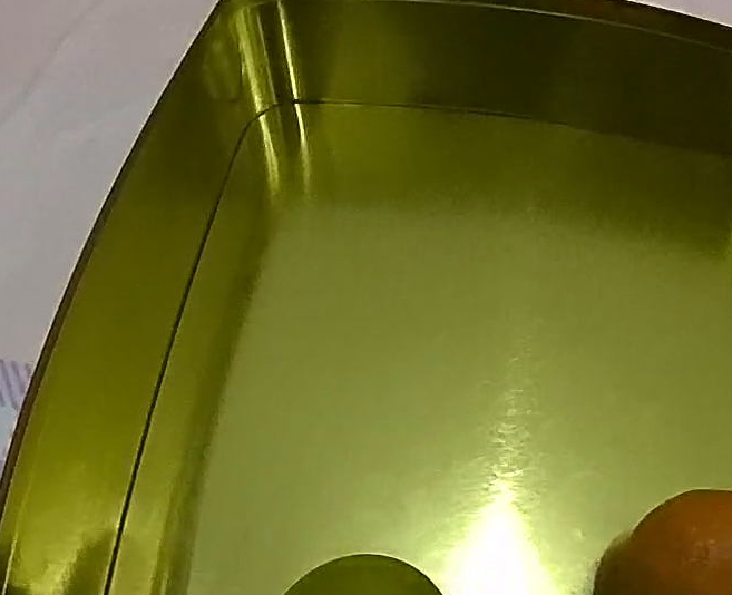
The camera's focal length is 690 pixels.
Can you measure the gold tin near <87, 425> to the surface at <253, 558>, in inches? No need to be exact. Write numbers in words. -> two inches
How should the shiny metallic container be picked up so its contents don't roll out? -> Keep it level, lift slowly
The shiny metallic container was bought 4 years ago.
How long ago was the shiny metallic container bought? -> 4 years ago
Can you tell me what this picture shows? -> A close view into a shiny yellow-green metallic tray on a pale surface, with a rounded orange object and a rounded green shape partly visible at the bottom edge.
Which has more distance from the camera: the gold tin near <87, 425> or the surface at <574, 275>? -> the surface at <574, 275>
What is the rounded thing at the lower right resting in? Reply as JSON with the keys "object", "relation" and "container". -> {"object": "rounded orange object", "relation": "in", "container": "shiny yellow-green metallic tray"}
